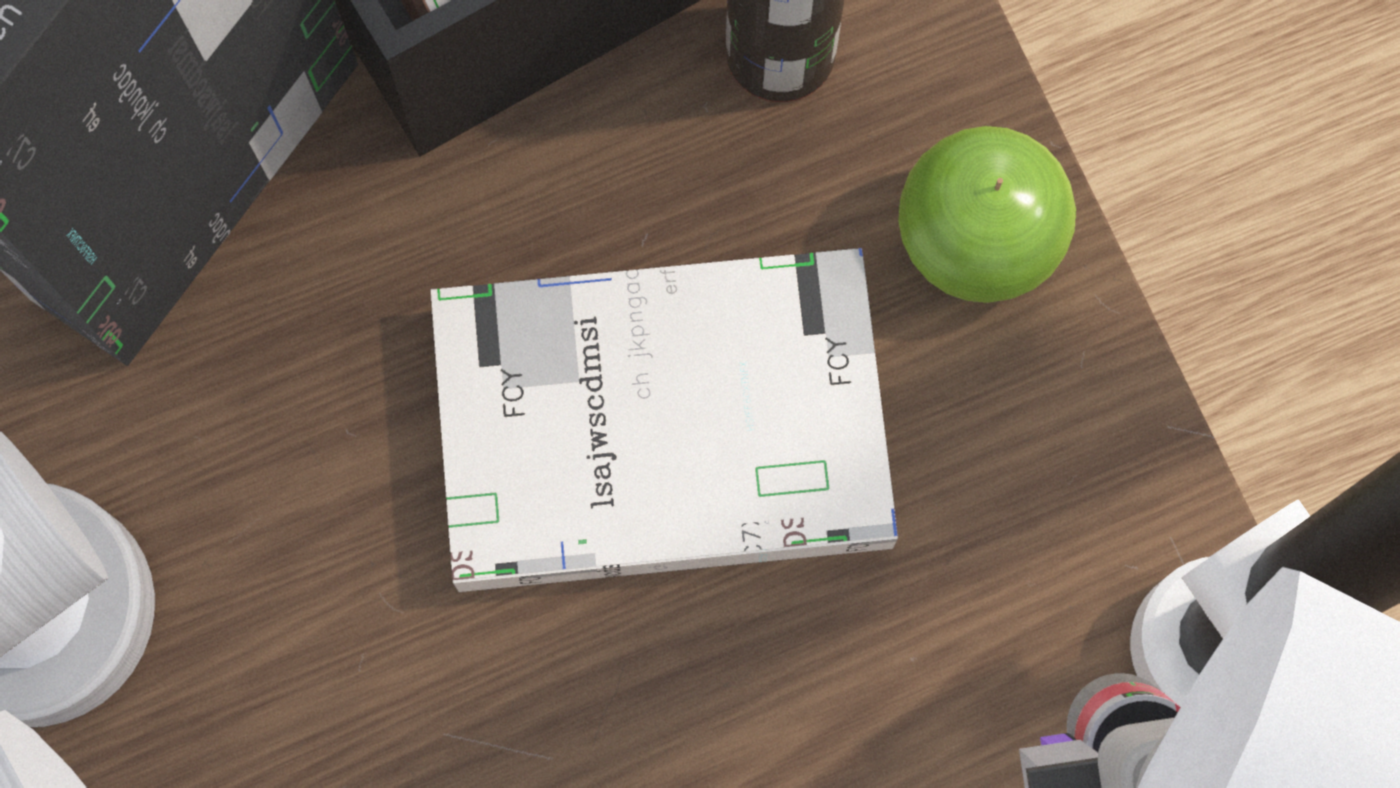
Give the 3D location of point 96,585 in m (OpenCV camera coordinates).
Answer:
(-0.244, 0.078, 0.922)

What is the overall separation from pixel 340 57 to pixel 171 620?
273 millimetres

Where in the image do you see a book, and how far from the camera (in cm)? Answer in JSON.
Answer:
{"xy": [661, 420], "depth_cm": 102.8}

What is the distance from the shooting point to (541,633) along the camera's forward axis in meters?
1.031

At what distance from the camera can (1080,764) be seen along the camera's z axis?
0.576m

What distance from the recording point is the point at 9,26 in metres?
0.804

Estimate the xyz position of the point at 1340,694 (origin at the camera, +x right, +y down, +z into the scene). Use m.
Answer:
(0.101, 0.047, 0.359)

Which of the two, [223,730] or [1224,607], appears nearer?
[1224,607]

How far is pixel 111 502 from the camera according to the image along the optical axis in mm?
1045

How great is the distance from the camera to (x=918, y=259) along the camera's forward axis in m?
1.030

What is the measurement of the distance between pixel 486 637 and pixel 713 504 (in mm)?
120

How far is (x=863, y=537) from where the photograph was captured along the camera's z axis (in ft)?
3.330

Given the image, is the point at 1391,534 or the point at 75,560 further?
the point at 75,560

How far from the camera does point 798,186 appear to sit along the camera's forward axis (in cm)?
108.3

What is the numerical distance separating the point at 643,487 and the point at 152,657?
23.5 cm

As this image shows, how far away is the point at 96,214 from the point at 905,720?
1.358 feet

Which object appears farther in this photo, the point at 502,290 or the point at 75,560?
the point at 502,290

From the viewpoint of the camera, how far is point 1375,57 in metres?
2.109
